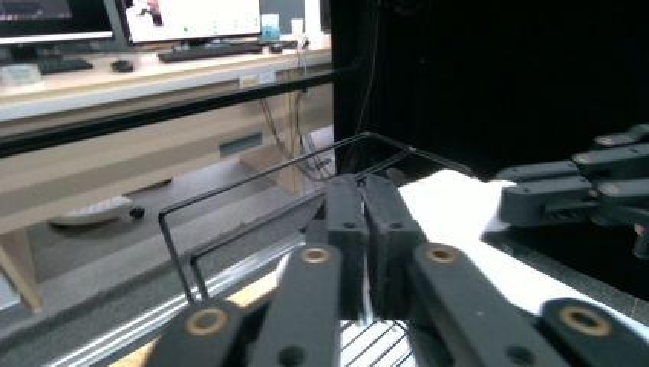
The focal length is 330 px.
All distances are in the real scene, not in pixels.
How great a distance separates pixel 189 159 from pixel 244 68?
432 millimetres

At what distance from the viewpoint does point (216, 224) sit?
157.1 centimetres

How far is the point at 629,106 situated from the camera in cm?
91.0

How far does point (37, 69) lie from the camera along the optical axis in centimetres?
100.8

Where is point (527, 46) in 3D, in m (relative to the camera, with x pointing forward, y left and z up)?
(1.057, -0.656, 0.439)

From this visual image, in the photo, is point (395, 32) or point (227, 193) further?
point (227, 193)

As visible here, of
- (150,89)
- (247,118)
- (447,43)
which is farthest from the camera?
(247,118)

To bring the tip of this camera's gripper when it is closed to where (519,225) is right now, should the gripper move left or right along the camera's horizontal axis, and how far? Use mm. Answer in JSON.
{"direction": "right", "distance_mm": 93}

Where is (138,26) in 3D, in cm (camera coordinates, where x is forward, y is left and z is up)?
(132.1, 74.3, 62.8)

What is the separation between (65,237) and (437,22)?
1.834 m

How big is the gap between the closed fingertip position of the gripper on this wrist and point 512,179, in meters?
0.113

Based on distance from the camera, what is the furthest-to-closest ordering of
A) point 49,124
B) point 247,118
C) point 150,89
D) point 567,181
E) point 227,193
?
point 227,193 > point 247,118 > point 150,89 > point 49,124 > point 567,181

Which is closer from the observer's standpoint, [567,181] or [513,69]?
[567,181]

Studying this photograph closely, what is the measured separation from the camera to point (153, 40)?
137.1 centimetres

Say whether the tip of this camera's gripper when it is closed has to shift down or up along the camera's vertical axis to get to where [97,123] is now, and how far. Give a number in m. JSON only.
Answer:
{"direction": "up", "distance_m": 0.152}

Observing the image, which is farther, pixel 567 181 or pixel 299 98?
pixel 299 98

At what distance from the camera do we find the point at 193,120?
1.300 metres

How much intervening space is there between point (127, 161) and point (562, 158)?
4.926 feet

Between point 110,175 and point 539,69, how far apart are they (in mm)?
1498

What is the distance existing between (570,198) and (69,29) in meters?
1.608

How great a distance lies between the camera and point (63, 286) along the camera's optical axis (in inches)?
49.04

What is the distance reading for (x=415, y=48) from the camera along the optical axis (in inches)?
53.89

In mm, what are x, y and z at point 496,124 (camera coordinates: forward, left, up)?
(1224, -643, 216)

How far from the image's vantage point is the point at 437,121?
142.8 centimetres

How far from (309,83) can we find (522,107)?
74.1 centimetres

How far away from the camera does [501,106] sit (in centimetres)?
119.0

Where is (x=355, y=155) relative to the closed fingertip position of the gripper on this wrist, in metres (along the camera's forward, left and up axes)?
(1.419, -0.139, 0.134)
